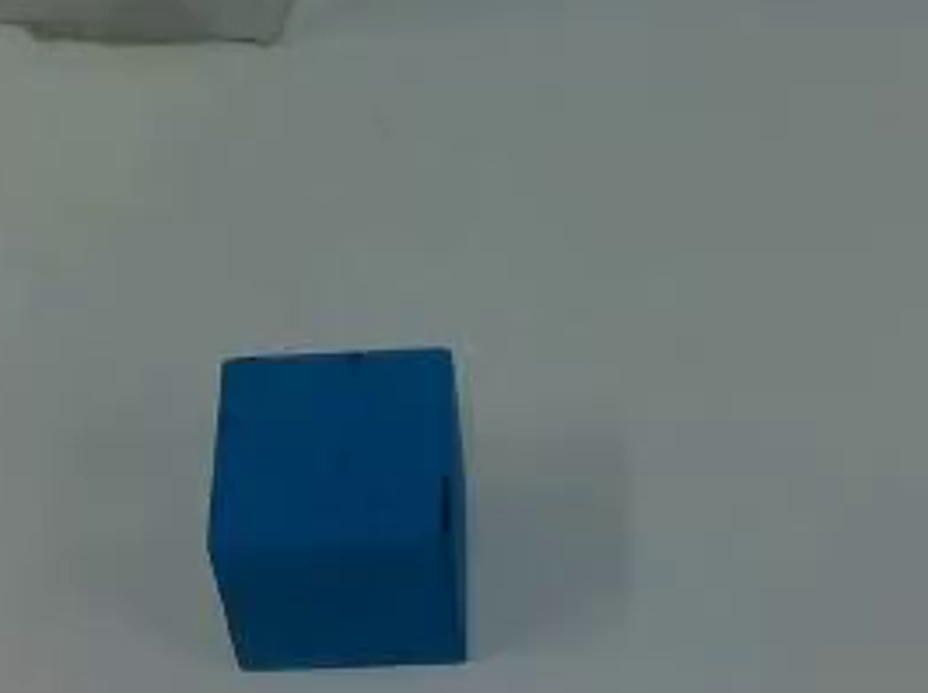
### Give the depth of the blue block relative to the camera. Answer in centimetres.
41.8 centimeters.

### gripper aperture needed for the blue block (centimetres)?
5.1 centimeters.

